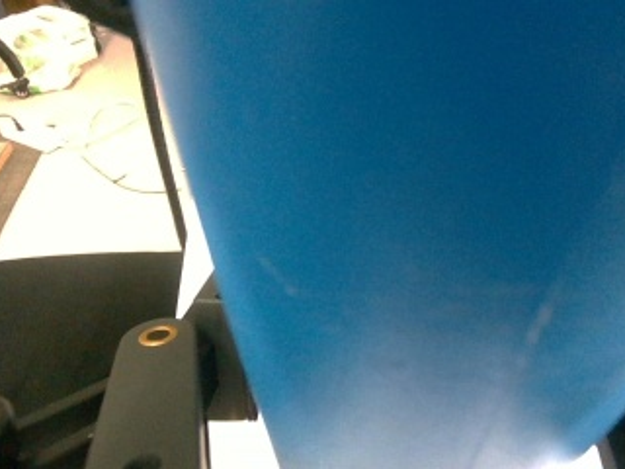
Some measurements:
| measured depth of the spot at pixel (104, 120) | 163 centimeters |
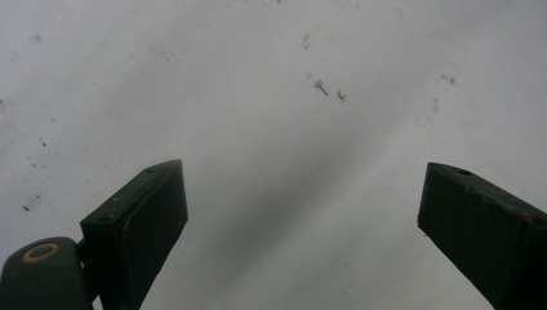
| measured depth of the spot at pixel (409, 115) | 16 centimeters |
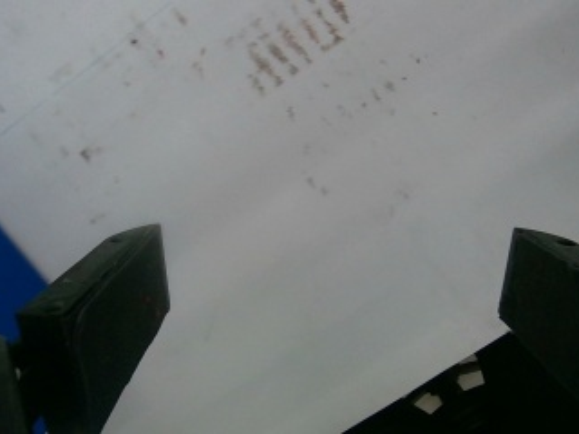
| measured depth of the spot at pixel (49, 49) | 22 centimeters |
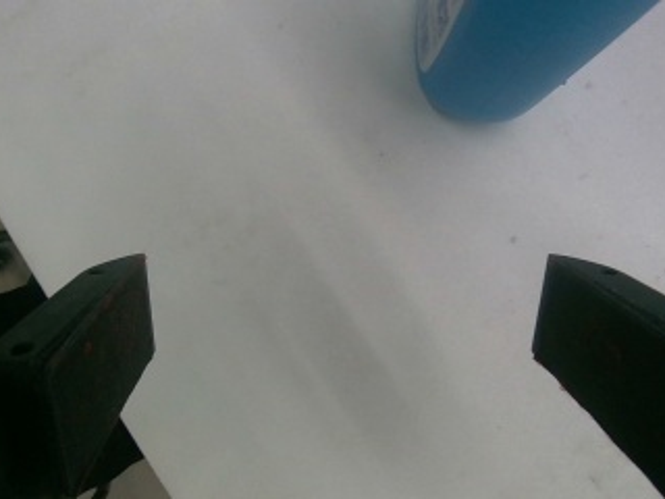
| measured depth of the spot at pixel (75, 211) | 23 centimeters |
